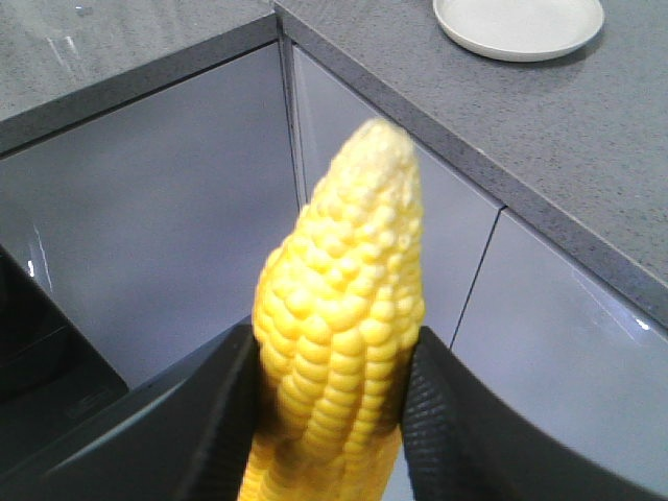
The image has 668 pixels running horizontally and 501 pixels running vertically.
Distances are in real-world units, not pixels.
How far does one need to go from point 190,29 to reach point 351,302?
72.3 cm

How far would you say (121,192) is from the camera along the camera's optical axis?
2.599 ft

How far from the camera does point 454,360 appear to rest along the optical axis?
10.0 cm

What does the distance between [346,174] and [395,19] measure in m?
0.67

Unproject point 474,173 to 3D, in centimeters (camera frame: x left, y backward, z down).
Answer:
(-15.0, -56.9, -6.6)

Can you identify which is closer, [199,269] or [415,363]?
[415,363]

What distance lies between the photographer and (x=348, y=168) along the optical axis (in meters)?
0.10

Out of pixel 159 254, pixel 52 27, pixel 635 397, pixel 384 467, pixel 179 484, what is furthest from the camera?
pixel 159 254

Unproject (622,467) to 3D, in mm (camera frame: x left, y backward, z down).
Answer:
(-318, -584, 261)

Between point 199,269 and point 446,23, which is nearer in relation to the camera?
point 446,23

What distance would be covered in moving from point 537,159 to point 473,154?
63 millimetres

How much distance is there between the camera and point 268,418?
0.355 feet

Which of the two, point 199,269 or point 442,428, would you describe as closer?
point 442,428

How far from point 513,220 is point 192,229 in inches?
23.02

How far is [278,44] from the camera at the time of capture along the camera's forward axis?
79.0 cm

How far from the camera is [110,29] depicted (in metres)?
0.72

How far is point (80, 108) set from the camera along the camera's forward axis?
2.163 ft

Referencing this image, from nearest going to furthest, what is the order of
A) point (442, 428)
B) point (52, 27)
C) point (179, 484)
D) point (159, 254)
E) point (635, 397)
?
point (179, 484), point (442, 428), point (635, 397), point (52, 27), point (159, 254)

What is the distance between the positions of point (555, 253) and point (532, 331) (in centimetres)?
14.0

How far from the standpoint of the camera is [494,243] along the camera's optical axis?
0.61 meters

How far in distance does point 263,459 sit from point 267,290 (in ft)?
0.12

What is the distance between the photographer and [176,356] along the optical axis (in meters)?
1.19

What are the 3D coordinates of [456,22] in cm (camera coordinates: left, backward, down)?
(-15.6, -68.4, -27.7)
